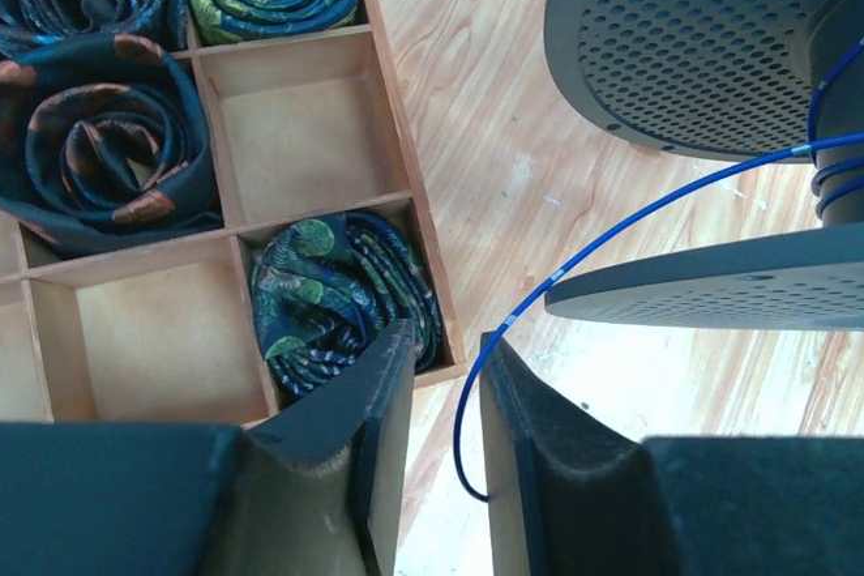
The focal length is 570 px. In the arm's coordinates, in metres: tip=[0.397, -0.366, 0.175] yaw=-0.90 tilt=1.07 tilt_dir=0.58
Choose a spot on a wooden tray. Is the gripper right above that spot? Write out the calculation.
Wooden tray: at (37, 337)
Going straight down, the gripper lands at: (401, 356)
Error right in the image ~ -0.153 m
Error up in the image ~ 0.002 m
Image right, in the arm's axes = (cos(yaw), sin(yaw)) = (cos(-0.90), sin(-0.90)) = (0.622, -0.783)
Image up, in the arm's axes = (-sin(yaw), cos(yaw)) = (0.783, 0.622)
Move = error right * image right + error up * image up = -0.153 * (0.622, -0.783) + 0.002 * (0.783, 0.622) = (-0.094, 0.121) m
Target = tip + move = (0.397, -0.366) + (-0.094, 0.121) = (0.303, -0.245) m
Distance to move = sqrt((-0.094)**2 + 0.121**2) = 0.153 m
Lined up (within 0.02 m)? 0.153 >= 0.02, so no
